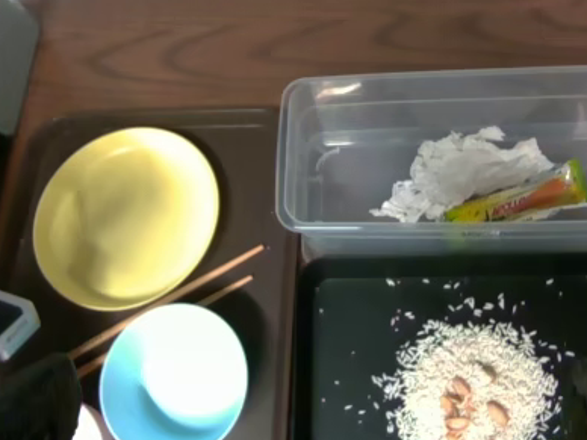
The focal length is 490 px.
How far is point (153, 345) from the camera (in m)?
0.418
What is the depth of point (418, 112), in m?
0.434
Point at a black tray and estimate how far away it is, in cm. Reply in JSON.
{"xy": [583, 310], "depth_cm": 41.0}
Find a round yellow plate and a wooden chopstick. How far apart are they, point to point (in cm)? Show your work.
Round yellow plate: at (126, 220), depth: about 48.8 cm
Wooden chopstick: at (244, 281), depth: about 45.1 cm
Difference in the image plane: about 13.5 cm
Depth difference = 48.8 - 45.1 = 3.7 cm
Total distance = sqrt(difference in the image plane^2 + depth difference^2) = sqrt(13.5^2 + 3.7^2) = 14.0 cm
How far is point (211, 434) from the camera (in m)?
0.392
